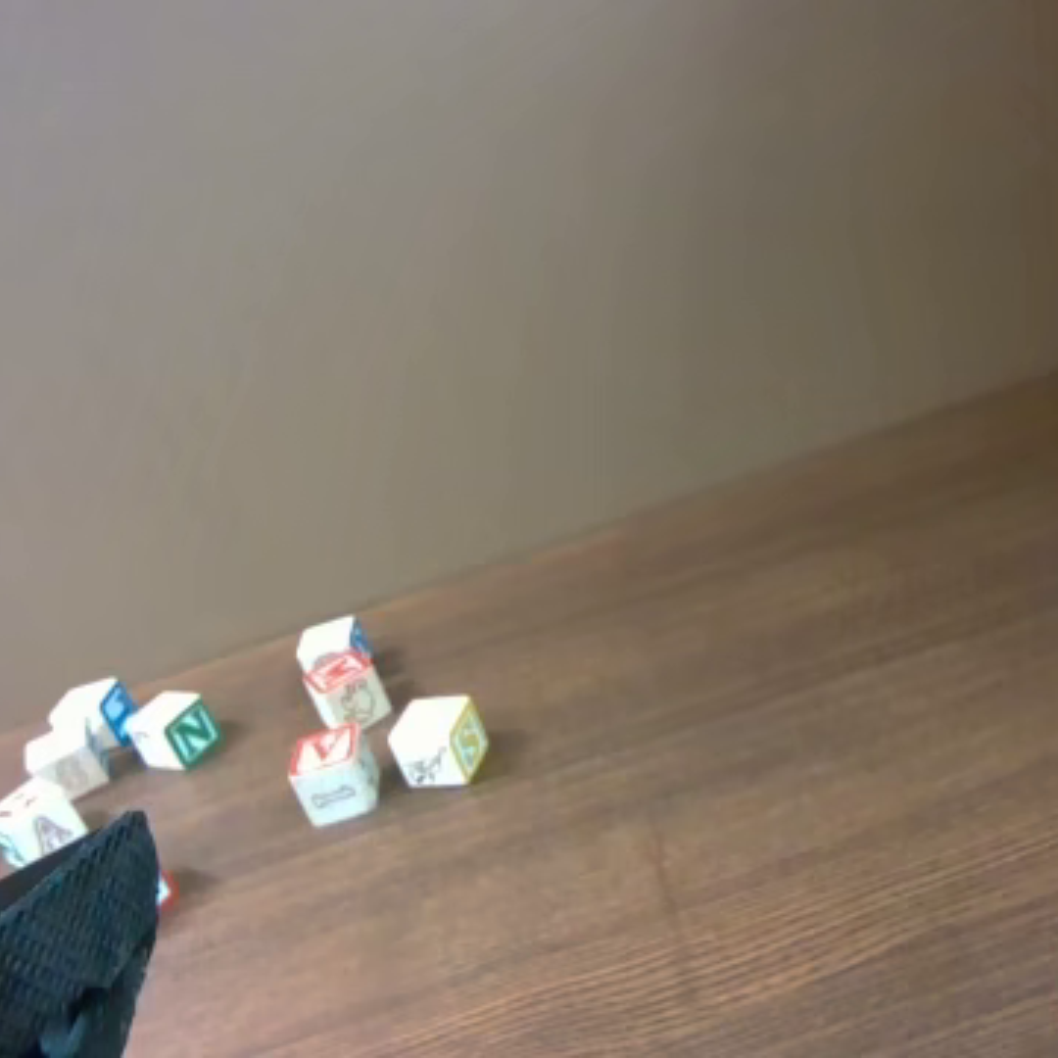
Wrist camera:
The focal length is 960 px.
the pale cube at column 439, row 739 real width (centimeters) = 4
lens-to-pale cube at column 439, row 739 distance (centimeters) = 42
